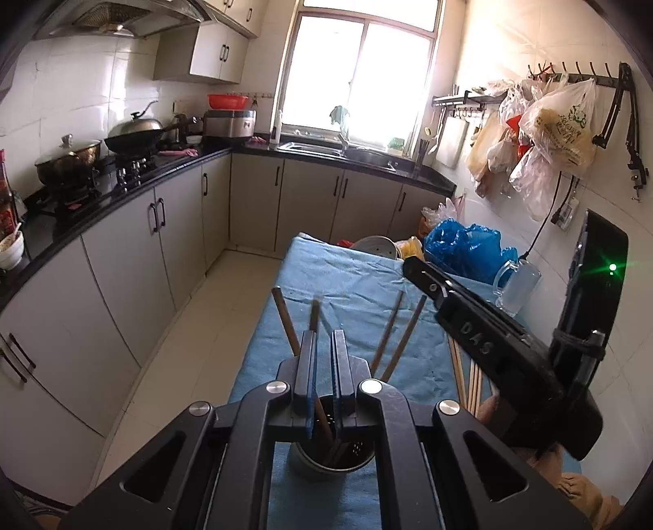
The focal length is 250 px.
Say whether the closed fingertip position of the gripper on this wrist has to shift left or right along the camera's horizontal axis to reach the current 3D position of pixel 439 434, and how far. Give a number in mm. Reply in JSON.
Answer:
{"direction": "right", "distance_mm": 34}

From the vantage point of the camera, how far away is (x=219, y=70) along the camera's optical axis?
1.175 m

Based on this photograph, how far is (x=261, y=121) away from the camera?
1.719 meters

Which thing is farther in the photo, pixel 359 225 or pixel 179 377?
pixel 359 225

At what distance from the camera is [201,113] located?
152.2 cm

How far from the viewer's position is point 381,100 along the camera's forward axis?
63.91 inches

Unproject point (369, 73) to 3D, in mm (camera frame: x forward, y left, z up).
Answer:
(1498, -362, 1584)

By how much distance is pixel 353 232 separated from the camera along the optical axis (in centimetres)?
163.6

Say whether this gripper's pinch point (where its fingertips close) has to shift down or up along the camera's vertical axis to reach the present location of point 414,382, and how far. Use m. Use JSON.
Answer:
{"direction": "down", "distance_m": 0.144}

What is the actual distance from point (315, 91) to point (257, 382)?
6.911 ft

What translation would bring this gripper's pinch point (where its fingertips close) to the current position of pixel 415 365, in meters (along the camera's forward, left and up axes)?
(0.261, -0.158, -0.125)

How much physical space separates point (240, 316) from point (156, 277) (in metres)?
0.521

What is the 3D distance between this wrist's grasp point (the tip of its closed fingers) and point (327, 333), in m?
0.296

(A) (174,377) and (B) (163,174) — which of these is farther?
(A) (174,377)

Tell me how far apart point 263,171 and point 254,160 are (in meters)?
0.089

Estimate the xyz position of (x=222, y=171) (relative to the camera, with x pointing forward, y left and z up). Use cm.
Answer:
(134.6, 61.6, 61.3)

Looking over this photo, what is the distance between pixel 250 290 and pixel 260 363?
1202 mm

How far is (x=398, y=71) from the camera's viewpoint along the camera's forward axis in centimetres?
145.0

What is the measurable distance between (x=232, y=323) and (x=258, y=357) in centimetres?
99.4

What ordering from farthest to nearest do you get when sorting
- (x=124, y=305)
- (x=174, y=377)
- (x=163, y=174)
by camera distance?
(x=174, y=377) → (x=163, y=174) → (x=124, y=305)

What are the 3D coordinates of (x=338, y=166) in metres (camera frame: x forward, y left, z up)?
(1.398, -0.082, 0.635)

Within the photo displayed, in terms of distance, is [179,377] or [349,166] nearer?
[179,377]

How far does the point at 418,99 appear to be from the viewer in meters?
1.564

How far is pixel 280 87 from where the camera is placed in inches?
62.63

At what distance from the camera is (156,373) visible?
2.951ft

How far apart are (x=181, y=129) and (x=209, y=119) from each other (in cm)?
22.6

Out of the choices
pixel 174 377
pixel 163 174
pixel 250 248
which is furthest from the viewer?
pixel 250 248
